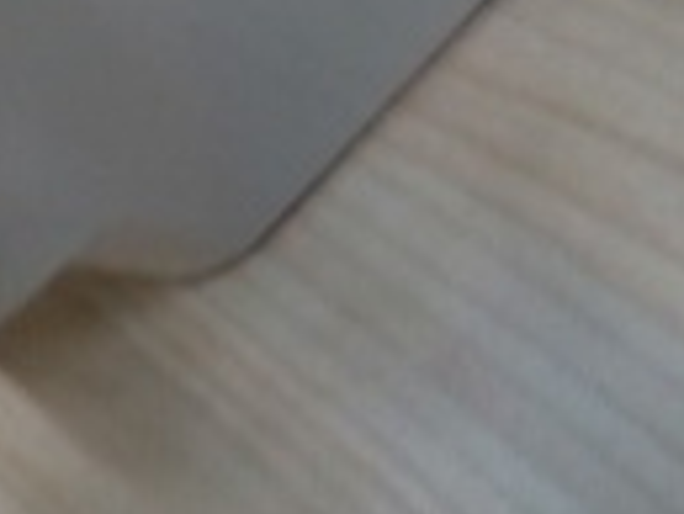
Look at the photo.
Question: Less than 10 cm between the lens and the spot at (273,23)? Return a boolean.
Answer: False

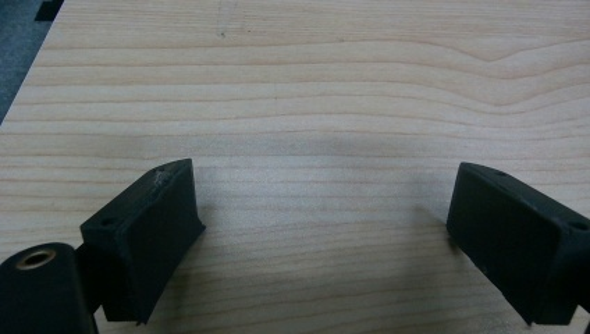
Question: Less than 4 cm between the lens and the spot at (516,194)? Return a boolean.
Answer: False

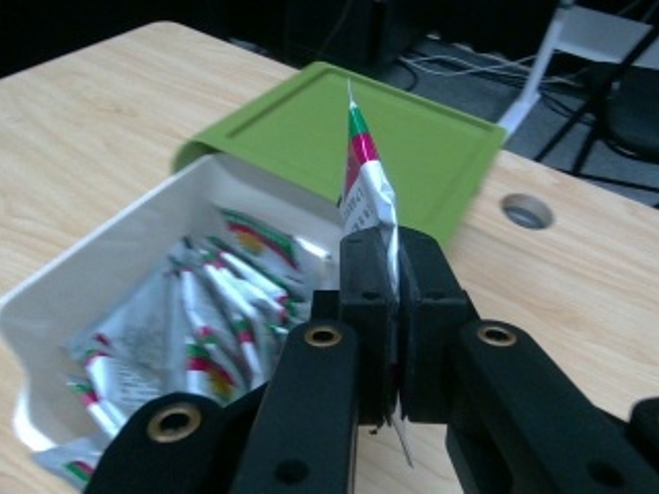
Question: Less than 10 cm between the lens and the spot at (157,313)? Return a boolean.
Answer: False

